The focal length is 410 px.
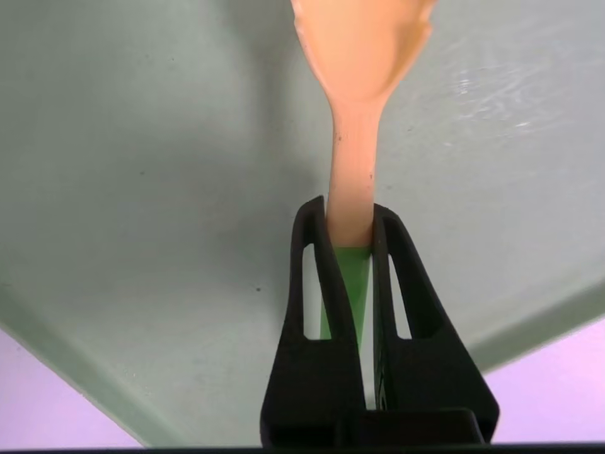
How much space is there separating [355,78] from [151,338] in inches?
5.47

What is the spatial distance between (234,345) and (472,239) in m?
0.113

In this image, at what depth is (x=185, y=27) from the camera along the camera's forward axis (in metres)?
0.133

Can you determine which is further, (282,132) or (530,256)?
(530,256)

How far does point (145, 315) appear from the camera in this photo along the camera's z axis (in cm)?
17.7

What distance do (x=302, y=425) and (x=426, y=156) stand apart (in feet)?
0.354

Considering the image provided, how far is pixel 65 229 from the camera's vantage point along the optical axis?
0.526ft

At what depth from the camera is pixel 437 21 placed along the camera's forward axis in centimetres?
13.3

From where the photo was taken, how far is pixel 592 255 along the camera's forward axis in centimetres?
16.7

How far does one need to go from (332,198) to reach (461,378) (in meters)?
0.070

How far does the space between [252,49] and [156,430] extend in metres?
0.179

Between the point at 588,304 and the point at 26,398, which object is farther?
the point at 26,398

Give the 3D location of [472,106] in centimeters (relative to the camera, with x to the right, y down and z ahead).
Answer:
(6.1, -4.3, 14.3)

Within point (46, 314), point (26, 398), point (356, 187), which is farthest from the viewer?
point (26, 398)

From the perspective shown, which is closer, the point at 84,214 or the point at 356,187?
the point at 356,187

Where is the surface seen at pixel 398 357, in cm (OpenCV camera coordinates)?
(2.1, 2.9, 8.9)

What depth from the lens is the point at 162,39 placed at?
0.135 metres

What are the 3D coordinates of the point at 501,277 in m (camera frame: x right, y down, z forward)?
(0.086, 0.022, 0.171)

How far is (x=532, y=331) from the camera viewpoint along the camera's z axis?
178mm

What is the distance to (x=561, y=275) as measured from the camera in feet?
0.561

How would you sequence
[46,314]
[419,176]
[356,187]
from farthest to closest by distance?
[46,314] → [419,176] → [356,187]

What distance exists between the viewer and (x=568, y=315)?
0.175 meters
